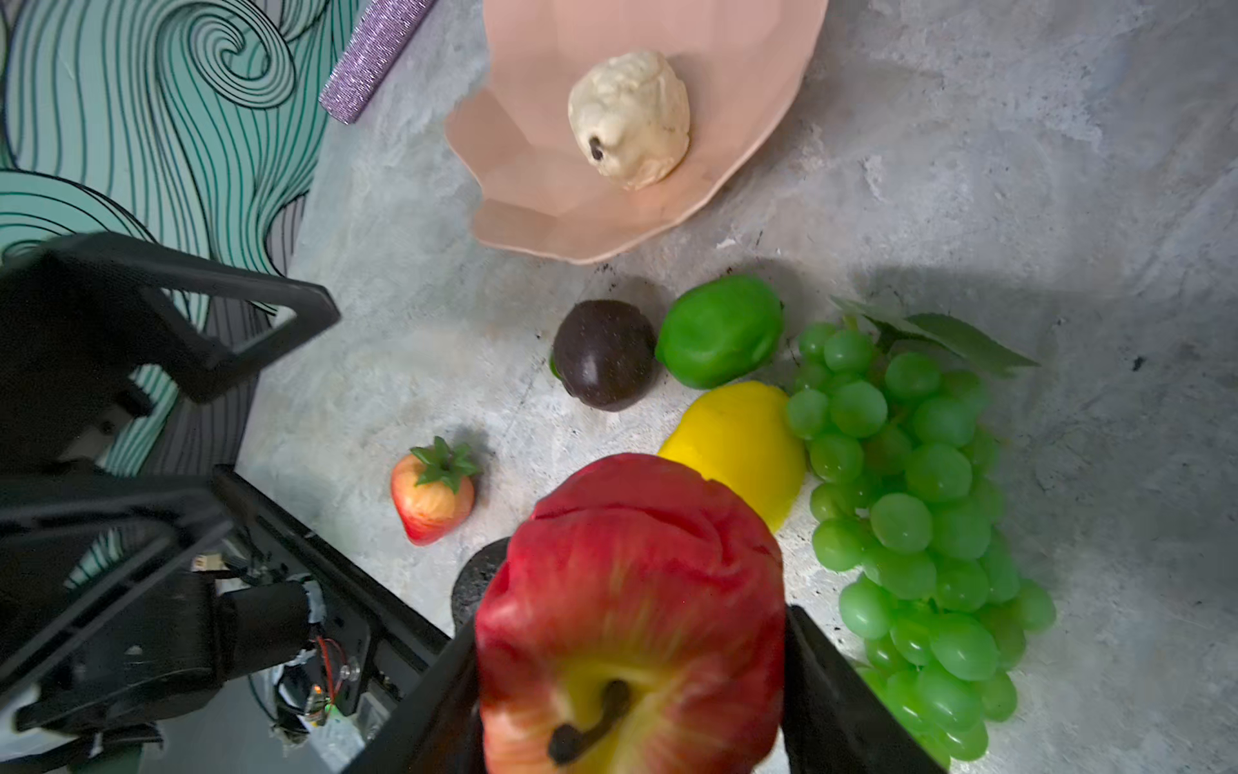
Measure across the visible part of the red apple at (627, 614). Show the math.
Physical size ≈ 5.4 cm
Edges: (476, 614), (784, 614)
Size in the image = 784 - 476 = 308 px
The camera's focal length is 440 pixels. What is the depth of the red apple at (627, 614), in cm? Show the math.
Distance from the camera = focal length * physical size / size in the image = 440 * 5.4 / 308 = 7.7 cm
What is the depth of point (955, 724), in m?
0.14
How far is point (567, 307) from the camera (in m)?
0.31
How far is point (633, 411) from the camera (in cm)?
27.2
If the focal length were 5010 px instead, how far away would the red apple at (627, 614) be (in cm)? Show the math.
Distance from the camera = focal length * physical size / size in the image = 5010 * 5.4 / 308 = 87.8 cm
